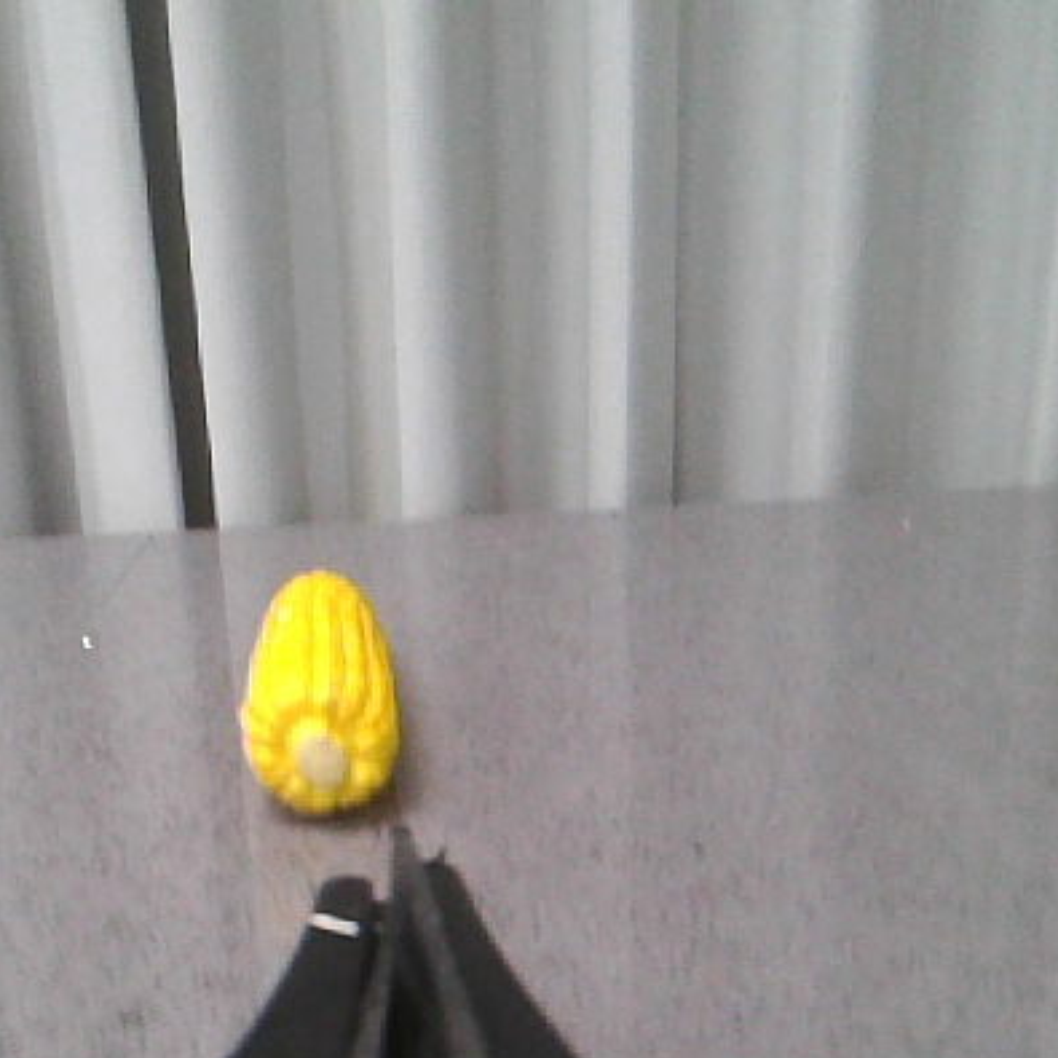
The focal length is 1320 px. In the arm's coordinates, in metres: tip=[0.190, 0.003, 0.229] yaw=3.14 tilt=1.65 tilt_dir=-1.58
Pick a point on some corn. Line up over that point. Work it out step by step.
Corn: at (322, 687)
Where the gripper would land: below the picture
Offset right in the picture ~ -0.027 m
Offset up in the picture ~ 0.279 m
Picture right, in the arm's axes = (cos(yaw), sin(yaw)) = (cos(3.14), sin(3.14)) = (-1.000, 0.002)
Picture up, in the arm's axes = (-sin(yaw), cos(yaw)) = (-0.002, -1.000)
Move = offset right * picture right + offset up * picture up = -0.027 * (-1.000, 0.002) + 0.279 * (-0.002, -1.000) = (0.026, -0.279) m
Goal = tip + move = (0.190, 0.003) + (0.026, -0.279) = (0.216, -0.276) m
Distance to move = sqrt(0.026**2 + (-0.279)**2) = 0.280 m
Lined up to begin with (within 0.02 m)? 0.280 >= 0.02, so no
